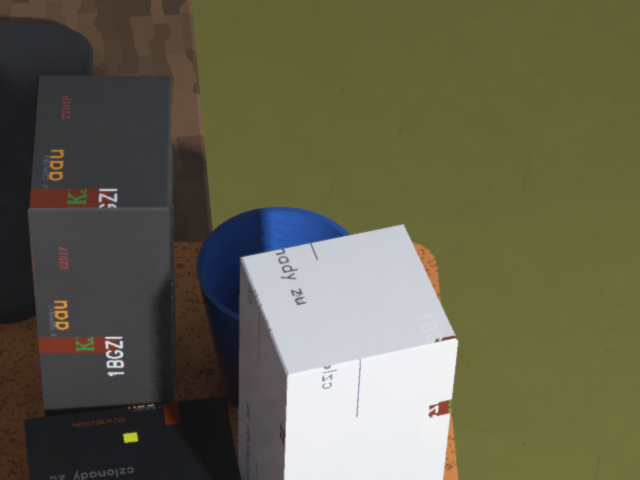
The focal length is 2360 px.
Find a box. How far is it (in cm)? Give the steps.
Pixel: (103, 241)
Opposite edges: (98, 75), (104, 409)
Span in the image = √((104 − 98)² + (409 − 75)²) = 334 px
True span ≈ 15.3 cm
Distance = focal length × true span ÷ span in the image = 2360 × 15.3 ÷ 334 = 108.1 cm
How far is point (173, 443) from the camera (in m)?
1.052
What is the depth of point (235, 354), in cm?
110.1
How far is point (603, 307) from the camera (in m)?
2.161
